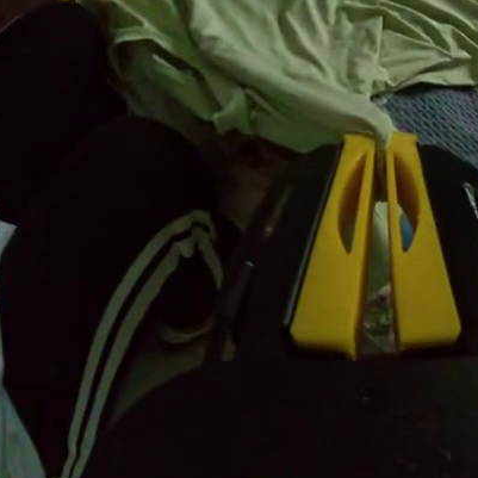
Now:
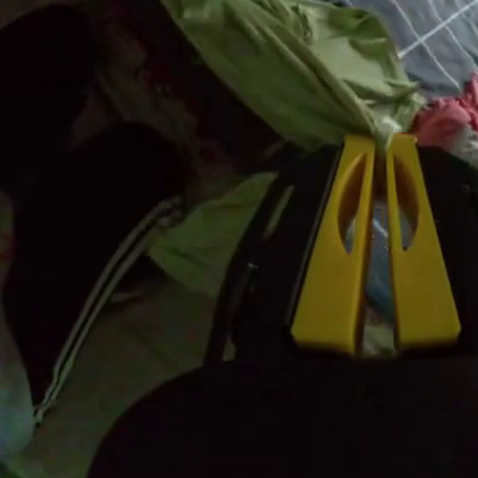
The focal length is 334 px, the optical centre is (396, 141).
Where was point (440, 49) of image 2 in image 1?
out of view
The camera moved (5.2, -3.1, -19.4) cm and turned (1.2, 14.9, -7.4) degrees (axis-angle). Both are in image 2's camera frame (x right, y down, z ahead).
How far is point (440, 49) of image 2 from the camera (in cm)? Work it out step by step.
Same point in image 1: out of view, so can't triangulate
Depth by eye ≈ 114.0 cm
